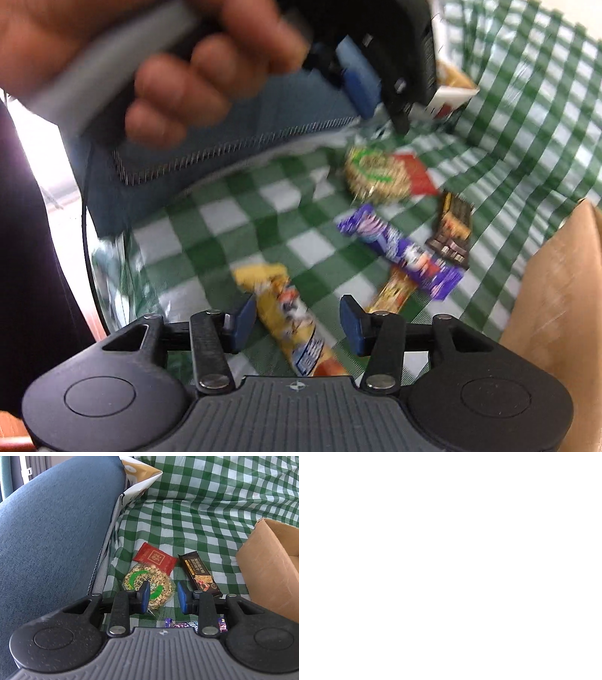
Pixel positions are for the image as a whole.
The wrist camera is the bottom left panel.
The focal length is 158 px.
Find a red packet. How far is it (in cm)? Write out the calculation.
Pixel: (155, 559)
Opposite edges: (138, 550), (173, 569)
Apparent size = √((173 - 138)² + (569 - 550)²) = 40 px
Actual size ≈ 8.1 cm
Distance = focal length · actual size / apparent size = 158 · 8.1 / 40 = 32.0 cm
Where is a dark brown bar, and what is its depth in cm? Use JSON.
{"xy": [199, 574], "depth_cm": 30.0}
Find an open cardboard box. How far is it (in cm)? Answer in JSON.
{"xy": [272, 562], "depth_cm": 24.4}
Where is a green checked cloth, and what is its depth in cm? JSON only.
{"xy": [210, 479], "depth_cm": 44.1}
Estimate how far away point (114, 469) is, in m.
0.332
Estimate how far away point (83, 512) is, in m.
0.196
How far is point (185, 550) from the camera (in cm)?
36.2
